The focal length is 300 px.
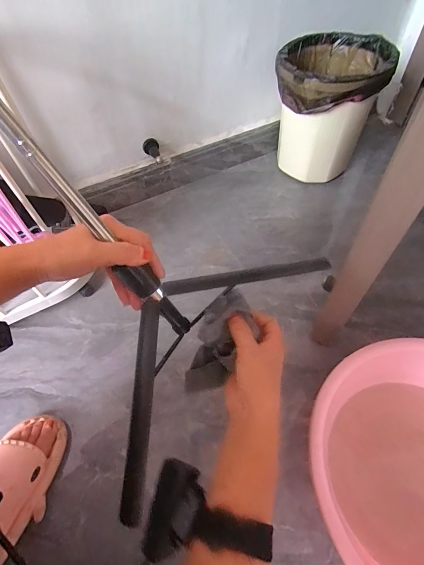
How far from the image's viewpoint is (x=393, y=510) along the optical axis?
0.461 m

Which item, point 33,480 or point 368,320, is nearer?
point 33,480

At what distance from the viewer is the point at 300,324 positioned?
0.657 metres

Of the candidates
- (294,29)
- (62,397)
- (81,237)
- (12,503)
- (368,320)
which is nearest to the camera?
(81,237)

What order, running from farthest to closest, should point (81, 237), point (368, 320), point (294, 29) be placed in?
point (294, 29), point (368, 320), point (81, 237)

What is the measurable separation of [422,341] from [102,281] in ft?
2.137

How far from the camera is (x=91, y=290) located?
27.84 inches

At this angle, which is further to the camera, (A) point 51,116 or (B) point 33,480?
(A) point 51,116

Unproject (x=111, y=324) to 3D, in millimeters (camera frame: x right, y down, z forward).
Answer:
(-220, 93, 668)

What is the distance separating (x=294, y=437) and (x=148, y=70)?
806 mm

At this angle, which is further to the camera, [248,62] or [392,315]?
[248,62]

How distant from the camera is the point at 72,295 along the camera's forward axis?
2.241ft

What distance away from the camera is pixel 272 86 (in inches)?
34.03

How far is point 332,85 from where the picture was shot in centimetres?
68.4

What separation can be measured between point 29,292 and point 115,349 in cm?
21.5

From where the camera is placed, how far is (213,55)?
2.432ft

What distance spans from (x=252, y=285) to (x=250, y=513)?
48.7 cm

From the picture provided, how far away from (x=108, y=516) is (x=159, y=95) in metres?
0.856

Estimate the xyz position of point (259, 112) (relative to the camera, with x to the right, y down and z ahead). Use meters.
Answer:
(0.143, -0.511, 0.909)

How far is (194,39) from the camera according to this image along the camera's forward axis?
689 millimetres

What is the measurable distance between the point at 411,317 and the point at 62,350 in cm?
75.0

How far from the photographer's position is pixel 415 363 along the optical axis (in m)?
0.513

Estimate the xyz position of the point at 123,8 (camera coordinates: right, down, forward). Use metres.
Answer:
(-0.163, -0.507, 0.560)
